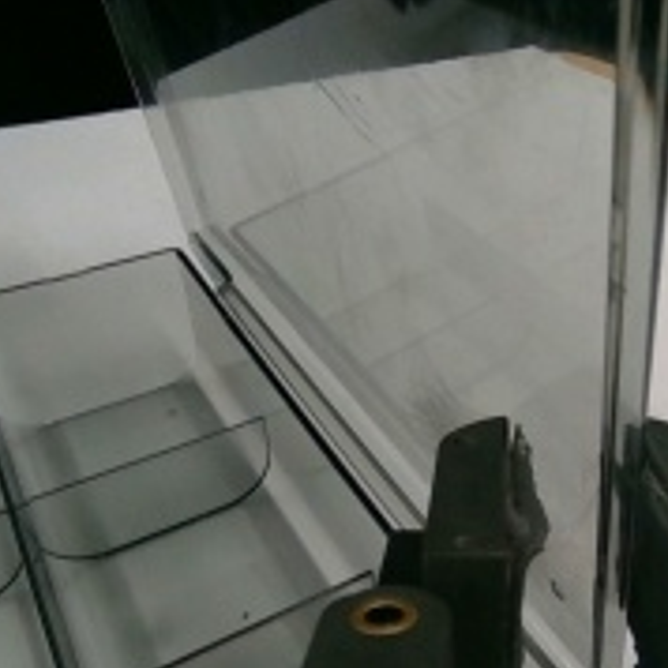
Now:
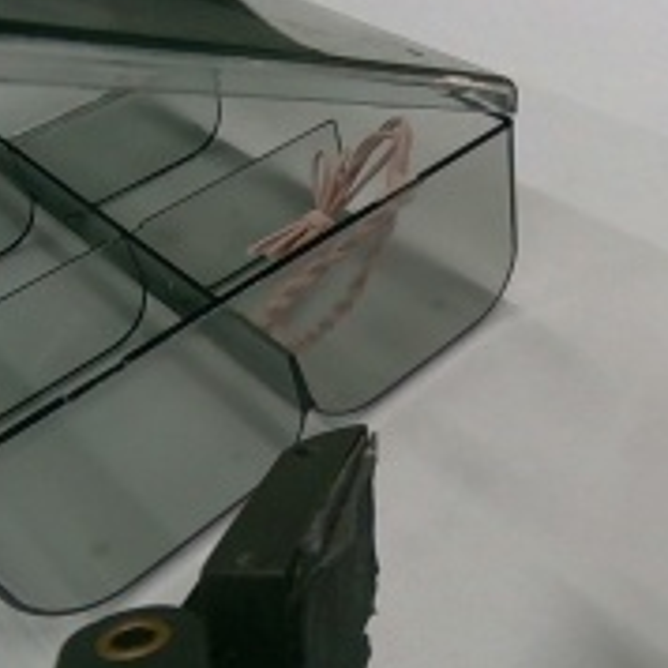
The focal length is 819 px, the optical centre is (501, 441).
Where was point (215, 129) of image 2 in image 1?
[263, 474]
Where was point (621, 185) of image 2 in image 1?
out of view
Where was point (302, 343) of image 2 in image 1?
out of view
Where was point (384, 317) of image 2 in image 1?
out of view
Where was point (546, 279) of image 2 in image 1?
out of view
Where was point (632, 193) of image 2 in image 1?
out of view
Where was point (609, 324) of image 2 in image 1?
out of view
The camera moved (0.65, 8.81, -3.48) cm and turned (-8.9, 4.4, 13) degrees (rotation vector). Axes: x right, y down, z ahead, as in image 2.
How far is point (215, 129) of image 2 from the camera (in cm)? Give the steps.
In image 1: (263, 474)
Lens distortion: small
Without the rotation = (263, 474) rotated by (8.9, -4.4, -13) degrees = (193, 408)
Disparity in y = 408 - 129 = 279 px
Pixels from centre = 408 - 441 = -33 px
Depth = (focal length · move down - pixels from centre · move ahead) / disparity = (819 · 8.81 - (-33) · (-3.48)) / 279 = (7215.39 - 114.84) / 279 = 7100.55 / 279 = 25.4 cm
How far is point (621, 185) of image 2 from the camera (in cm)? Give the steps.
In image 1: out of view, so can't triangulate
Depth by eye ≈ 22.0 cm
